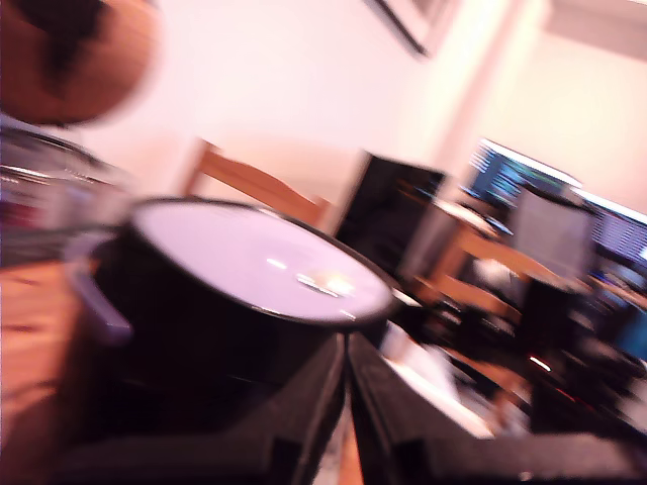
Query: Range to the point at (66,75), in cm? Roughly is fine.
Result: 67
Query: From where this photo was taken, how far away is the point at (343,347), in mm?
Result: 121
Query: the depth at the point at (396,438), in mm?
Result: 77
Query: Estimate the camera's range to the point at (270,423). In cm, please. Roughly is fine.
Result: 8
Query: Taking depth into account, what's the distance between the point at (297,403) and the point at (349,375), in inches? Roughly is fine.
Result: 1
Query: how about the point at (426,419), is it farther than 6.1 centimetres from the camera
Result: Yes
